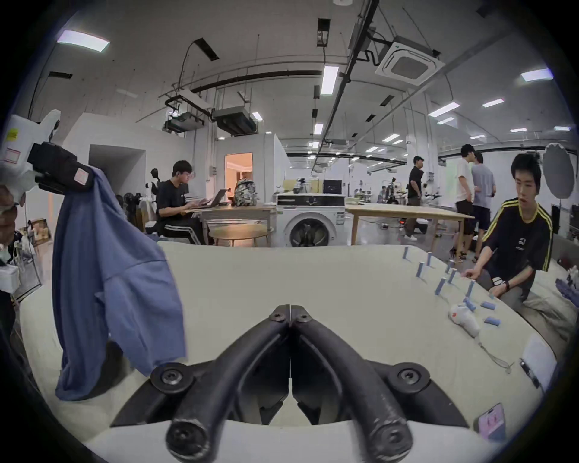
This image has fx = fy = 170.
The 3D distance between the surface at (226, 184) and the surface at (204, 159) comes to 4.6 ft.
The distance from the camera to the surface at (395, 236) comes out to 11.0 ft.
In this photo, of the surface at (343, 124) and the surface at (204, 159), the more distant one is the surface at (343, 124).
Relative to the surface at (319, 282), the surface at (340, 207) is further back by 2.6 ft.
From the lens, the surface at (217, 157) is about 19.8 ft away.
